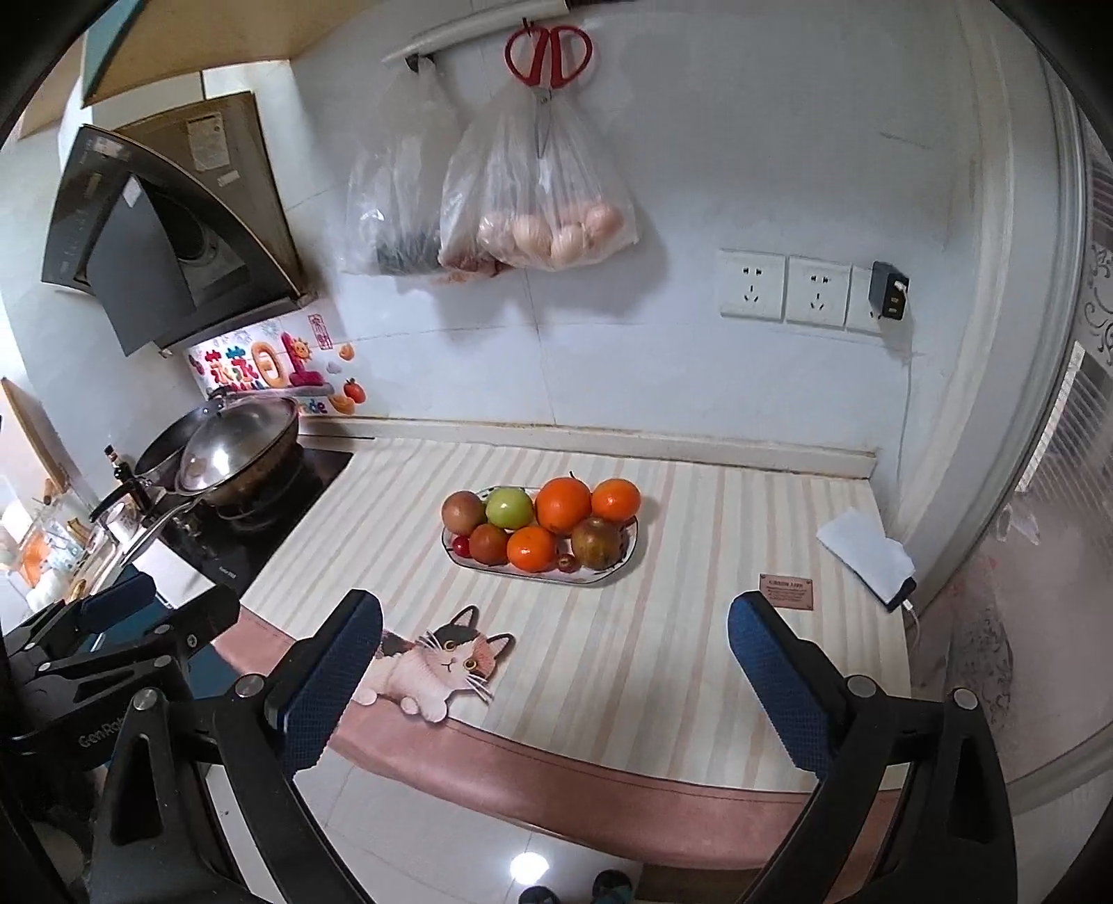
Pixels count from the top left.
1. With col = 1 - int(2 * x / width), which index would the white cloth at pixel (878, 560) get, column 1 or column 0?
column 0
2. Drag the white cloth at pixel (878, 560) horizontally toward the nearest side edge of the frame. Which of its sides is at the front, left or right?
right
